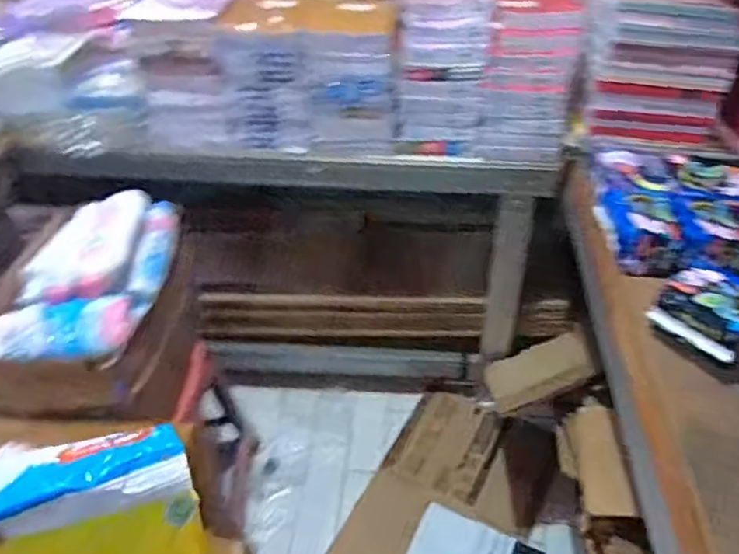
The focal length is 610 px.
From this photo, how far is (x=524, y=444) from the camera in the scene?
1.60m

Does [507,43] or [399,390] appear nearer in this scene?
[507,43]

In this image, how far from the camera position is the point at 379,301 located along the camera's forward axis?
183.8 centimetres

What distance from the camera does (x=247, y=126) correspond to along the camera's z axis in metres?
1.25

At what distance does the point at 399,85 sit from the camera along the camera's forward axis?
3.815ft

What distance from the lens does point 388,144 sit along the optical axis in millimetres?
1224

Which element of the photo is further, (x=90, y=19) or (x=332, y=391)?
(x=332, y=391)

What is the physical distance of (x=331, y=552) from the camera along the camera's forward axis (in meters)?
1.45

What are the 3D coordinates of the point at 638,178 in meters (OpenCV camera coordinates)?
(0.480, -0.175, 1.028)

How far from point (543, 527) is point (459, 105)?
1.00 meters

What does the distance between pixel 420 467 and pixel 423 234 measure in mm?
649

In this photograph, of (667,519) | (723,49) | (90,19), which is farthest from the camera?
(90,19)

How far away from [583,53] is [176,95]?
0.79 metres

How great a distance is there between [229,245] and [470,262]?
68.3cm

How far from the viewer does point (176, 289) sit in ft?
3.68

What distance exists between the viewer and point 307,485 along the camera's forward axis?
1591 mm

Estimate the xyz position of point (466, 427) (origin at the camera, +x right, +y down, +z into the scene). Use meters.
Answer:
(0.261, 0.396, 1.629)

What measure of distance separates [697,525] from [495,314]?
83.0 centimetres

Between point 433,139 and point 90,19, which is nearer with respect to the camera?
point 433,139

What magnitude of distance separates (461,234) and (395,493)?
28.42 inches

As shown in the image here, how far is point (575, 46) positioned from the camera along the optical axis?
3.522 ft

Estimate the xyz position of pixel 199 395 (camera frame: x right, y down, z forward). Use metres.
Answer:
(-0.325, 0.225, 1.252)

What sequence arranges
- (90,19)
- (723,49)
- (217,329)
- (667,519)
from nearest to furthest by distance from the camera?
(667,519)
(723,49)
(90,19)
(217,329)
